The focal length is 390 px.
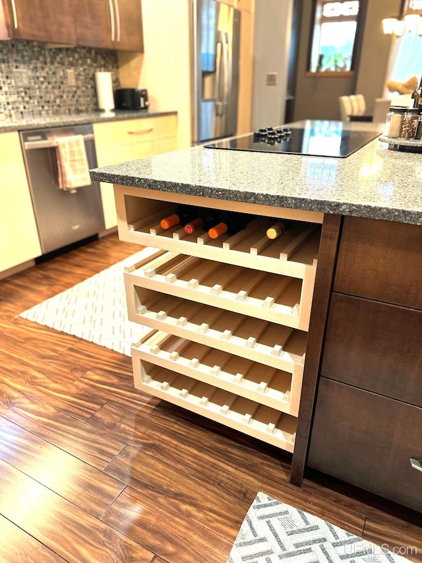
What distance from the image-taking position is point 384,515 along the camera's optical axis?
42.8 inches

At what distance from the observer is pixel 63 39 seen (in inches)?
103

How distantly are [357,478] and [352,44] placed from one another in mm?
6866

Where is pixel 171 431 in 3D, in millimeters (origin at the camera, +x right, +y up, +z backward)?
(-138, -520, -1354)

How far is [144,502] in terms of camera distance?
1.11 metres

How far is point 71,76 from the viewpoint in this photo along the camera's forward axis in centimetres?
307

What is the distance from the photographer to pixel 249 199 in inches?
34.3

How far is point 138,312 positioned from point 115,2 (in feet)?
9.29

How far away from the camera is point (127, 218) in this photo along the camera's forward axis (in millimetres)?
1138

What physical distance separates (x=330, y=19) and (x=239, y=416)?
6.86 metres

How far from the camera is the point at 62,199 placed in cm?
261

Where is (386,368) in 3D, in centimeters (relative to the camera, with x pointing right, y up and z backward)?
(40, -20, -90)

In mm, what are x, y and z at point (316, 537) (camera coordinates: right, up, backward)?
(276, -671, -1027)

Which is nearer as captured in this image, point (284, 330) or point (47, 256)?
point (284, 330)

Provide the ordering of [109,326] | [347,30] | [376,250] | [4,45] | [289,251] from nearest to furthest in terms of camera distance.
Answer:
[376,250] → [289,251] → [109,326] → [4,45] → [347,30]

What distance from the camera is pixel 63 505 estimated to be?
1.10 m

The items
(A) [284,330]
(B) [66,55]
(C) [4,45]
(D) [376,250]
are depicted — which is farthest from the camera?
(B) [66,55]

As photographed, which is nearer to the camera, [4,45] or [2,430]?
[2,430]

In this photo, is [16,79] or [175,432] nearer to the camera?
[175,432]

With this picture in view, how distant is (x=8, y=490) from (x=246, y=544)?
2.30 feet

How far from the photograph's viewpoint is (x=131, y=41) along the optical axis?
3176 millimetres

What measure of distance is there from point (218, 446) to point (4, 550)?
642mm

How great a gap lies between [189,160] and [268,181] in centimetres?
36
